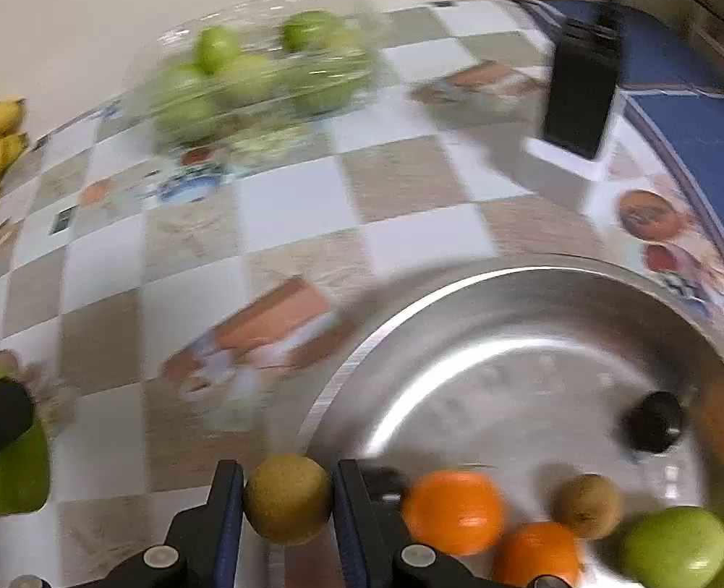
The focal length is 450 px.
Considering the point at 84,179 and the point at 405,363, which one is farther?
the point at 84,179

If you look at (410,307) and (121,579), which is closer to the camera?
(121,579)

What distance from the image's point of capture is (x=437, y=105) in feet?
0.93

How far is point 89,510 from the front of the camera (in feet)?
0.58

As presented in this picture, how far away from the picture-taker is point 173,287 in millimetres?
234

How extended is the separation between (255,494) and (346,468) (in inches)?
0.98

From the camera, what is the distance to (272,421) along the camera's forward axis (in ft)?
0.63

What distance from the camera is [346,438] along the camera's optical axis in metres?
0.17

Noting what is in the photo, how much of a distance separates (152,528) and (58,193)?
0.29m

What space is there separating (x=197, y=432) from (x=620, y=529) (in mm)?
204

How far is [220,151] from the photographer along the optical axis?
0.29 m

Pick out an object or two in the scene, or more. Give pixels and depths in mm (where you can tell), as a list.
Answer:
- white block [565, 159]: 215 mm
- kiwi [586, 505]: 140 mm
- green apple [675, 550]
- dark plum [651, 420]: 156 mm
- steel bowl [502, 326]: 192 mm
- brown-yellow round fruit [288, 497]: 103 mm

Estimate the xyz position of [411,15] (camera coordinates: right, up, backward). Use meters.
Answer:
(0.056, 0.258, -0.352)

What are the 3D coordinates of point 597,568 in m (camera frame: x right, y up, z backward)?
(0.108, -0.109, -0.144)

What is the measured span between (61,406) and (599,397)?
0.938ft

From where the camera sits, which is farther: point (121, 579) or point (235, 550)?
point (235, 550)

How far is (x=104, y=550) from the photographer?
166 millimetres

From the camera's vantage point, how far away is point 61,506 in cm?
17.8
